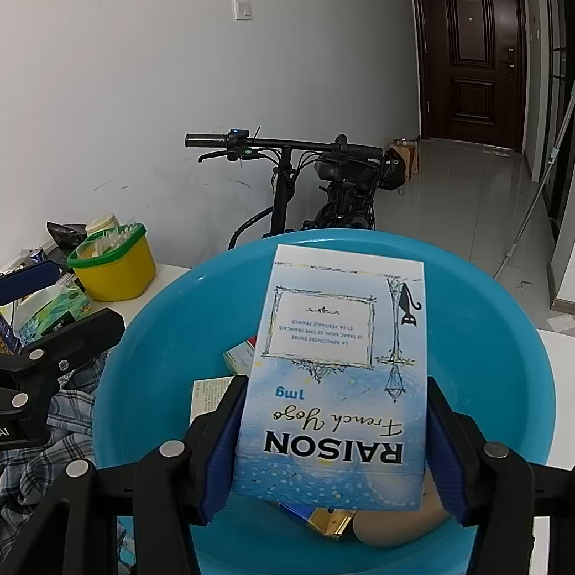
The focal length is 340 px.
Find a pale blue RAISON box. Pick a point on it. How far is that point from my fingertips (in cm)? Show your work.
Where the fingertips would meet: at (332, 389), depth: about 12.9 cm
Pale blue RAISON box: at (331, 385), depth: about 9.9 cm
Ahead = object depth - fingertip depth = 9.9 - 12.9 = -3.0 cm
Right of the fingertips: about -0.1 cm
Down from the fingertips: about -1.0 cm
Distance = sqrt(ahead^2 + right^2 + down^2) = sqrt((-3.0)^2 + (-0.1)^2 + (-1.0)^2) = 3.2 cm
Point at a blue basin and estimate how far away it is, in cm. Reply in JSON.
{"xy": [513, 346], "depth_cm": 22.6}
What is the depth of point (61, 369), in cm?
10.4
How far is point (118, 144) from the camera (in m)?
0.689
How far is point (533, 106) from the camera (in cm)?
247.3
